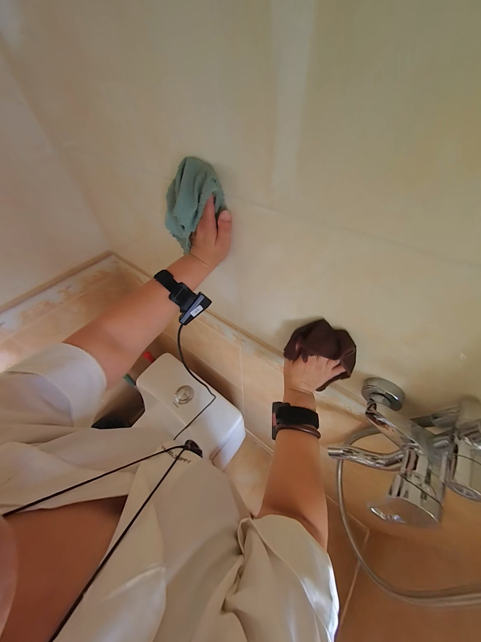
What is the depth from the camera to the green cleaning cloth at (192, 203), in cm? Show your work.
Edge pixels: (187, 156), (187, 252)
True span parallel to the image plane ~ 14.7 cm
Span in pixels = 252 - 156 = 96 px
Focal length ~ 220 px
Depth = focal length * true span / span in pixels = 220 * 14.7 / 96 = 33.7 cm
